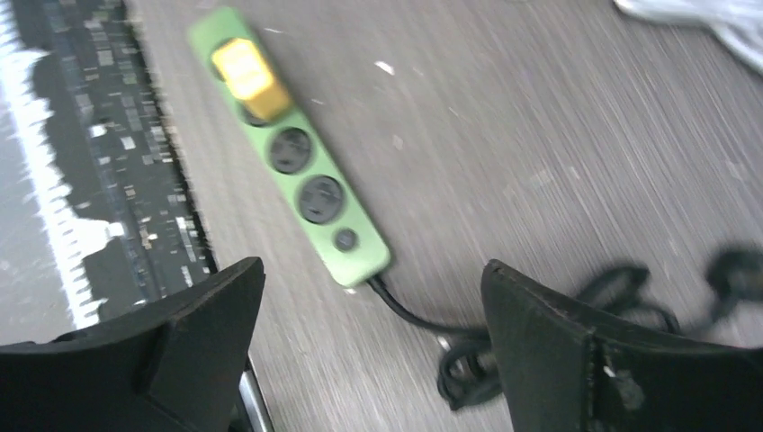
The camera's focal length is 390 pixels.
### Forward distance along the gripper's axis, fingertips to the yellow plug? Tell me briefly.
14.5 cm.

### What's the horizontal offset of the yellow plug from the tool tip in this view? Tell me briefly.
Close to 7.4 cm left.

